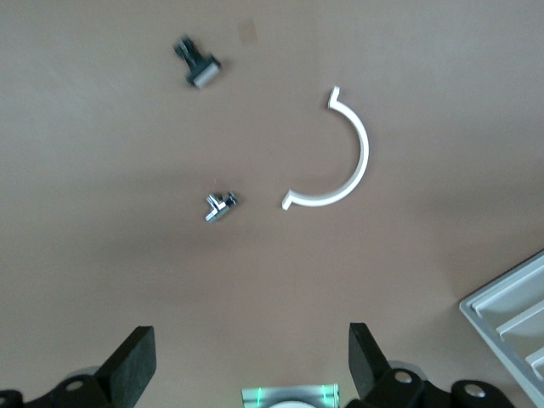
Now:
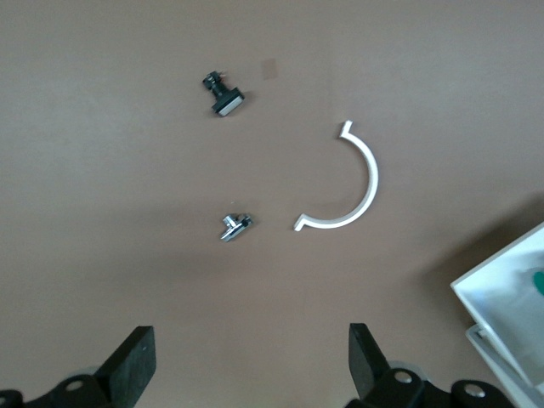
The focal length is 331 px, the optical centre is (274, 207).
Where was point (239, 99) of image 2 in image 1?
[215, 67]
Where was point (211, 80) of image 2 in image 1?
[183, 47]
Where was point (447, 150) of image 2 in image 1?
[444, 117]
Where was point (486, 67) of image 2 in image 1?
[489, 22]
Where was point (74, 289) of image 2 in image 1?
[57, 275]
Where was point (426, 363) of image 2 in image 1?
[418, 336]
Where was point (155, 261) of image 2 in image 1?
[138, 244]
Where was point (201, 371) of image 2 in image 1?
[194, 351]
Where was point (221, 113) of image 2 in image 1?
[197, 84]
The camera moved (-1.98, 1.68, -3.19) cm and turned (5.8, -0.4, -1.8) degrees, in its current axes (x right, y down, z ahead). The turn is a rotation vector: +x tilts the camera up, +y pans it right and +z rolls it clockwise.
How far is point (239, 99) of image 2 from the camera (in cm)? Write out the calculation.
Same point in image 1: (215, 67)
Lens distortion: small
With the camera's turn undone = (215, 67) rotated by (-5.8, 0.4, 1.8) degrees = (223, 103)
Parallax in x = 223 - 239 = -16 px
Pixels from centre = 223 - 274 = -51 px
Depth = (focal length · move right - pixels from centre · move ahead) / parallax = (331 · (-1.98) - (-51) · (-3.19)) / (-16) = (-655.38 - 162.69) / (-16) = -818.07 / (-16) = 51.1 cm
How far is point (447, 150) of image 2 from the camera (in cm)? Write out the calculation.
Same point in image 1: (444, 117)
Lens distortion: small
With the camera's turn undone = (444, 117) rotated by (-5.8, 0.4, 1.8) degrees = (445, 157)
Parallax in y = 157 - 150 = 7 px, too small to triangulate
Depth ≈ 53.2 cm
